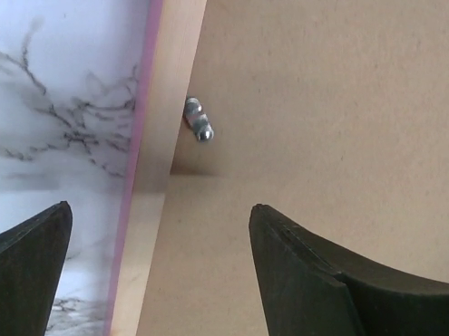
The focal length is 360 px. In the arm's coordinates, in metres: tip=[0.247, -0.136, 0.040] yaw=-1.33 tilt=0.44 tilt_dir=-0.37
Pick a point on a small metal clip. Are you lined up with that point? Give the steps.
Small metal clip: pixel (194, 114)
Going straight down, the gripper lands at: (155, 196)
Error right in the picture ≈ 0.019 m
Error up in the picture ≈ 0.035 m
Picture right, in the arm's axes = (cos(yaw), sin(yaw)) = (cos(-1.33), sin(-1.33)) = (0.238, -0.971)
Picture up, in the arm's axes = (-sin(yaw), cos(yaw)) = (0.971, 0.238)
Move = error right × picture right + error up × picture up = 0.019 × (0.238, -0.971) + 0.035 × (0.971, 0.238) = (0.039, -0.010) m
Goal = tip + move = (0.247, -0.136) + (0.039, -0.010) = (0.286, -0.146) m
Distance to move = √(0.039² + (-0.010)²) = 0.040 m
Lined up (within 0.02 m)? 0.040 ≥ 0.02, so no
